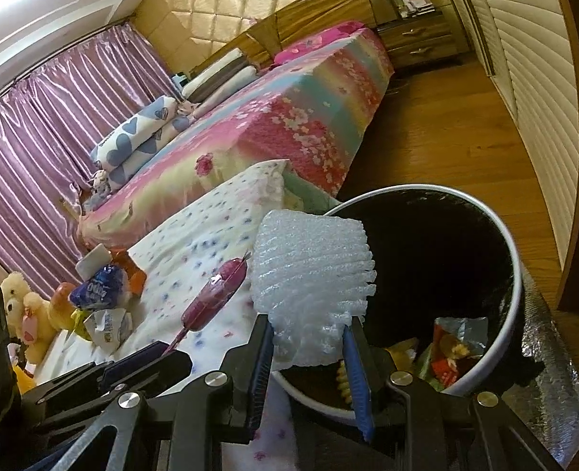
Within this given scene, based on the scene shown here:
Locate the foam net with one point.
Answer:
(312, 273)

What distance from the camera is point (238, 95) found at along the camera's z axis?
1516 millimetres

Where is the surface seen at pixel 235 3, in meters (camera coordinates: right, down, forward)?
(-0.552, -2.227, 2.135)

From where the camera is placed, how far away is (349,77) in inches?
46.34

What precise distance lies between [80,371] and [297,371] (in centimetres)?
16.7

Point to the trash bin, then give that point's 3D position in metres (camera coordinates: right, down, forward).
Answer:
[506,254], at (0.141, 0.011, 0.154)

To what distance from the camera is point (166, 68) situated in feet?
9.610

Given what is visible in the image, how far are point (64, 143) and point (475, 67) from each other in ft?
11.096

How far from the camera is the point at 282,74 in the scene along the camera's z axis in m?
1.206

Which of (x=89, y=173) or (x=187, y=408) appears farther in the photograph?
(x=89, y=173)

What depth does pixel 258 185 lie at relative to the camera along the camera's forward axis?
1.267 ft

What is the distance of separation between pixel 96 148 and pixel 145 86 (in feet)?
5.290

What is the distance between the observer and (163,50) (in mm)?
2772

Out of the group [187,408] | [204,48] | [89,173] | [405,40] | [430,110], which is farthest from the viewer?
[204,48]

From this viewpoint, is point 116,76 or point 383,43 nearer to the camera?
point 383,43

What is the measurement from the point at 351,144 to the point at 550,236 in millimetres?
742

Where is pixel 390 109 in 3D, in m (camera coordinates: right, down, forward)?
(0.569, -0.731, 1.521)

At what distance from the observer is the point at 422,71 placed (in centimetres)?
175.9

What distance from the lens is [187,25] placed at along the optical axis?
2.448 meters
